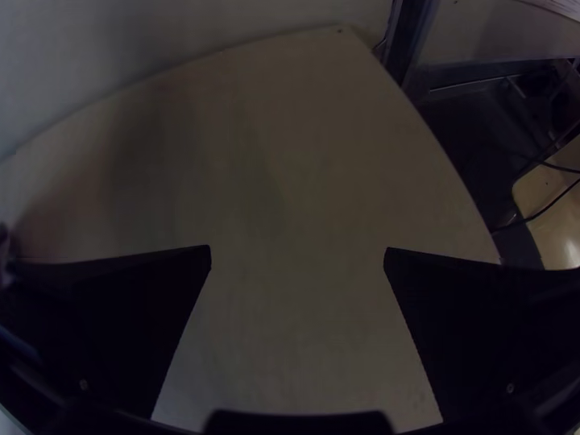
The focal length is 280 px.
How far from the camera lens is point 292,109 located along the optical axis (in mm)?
312

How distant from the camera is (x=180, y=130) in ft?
1.014

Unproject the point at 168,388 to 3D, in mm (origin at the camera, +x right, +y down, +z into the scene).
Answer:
(-118, 172, 215)

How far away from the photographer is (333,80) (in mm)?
328

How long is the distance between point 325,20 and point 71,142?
1.490 feet

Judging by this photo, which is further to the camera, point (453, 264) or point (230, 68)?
point (230, 68)

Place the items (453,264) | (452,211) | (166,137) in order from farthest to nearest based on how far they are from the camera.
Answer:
1. (166,137)
2. (452,211)
3. (453,264)

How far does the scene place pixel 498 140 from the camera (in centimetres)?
131.1

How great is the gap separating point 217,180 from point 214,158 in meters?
0.028

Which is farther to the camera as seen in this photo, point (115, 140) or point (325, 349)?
point (115, 140)

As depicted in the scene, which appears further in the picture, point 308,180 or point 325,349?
point 308,180

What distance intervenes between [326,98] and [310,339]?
272mm

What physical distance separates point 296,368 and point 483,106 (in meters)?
1.925

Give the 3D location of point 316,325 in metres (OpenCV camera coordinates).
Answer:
(0.023, 0.099, 0.236)

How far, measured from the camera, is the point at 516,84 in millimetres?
1324

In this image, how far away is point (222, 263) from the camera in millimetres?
257

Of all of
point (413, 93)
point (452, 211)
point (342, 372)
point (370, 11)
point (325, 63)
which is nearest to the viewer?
point (342, 372)

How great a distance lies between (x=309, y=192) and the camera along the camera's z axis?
27.8 centimetres

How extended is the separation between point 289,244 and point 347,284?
6.6 centimetres

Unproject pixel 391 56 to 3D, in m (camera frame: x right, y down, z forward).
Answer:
(0.213, -0.333, 0.482)

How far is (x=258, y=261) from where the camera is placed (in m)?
0.257

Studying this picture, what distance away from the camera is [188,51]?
1.142 ft

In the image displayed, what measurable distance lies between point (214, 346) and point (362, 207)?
0.197 metres
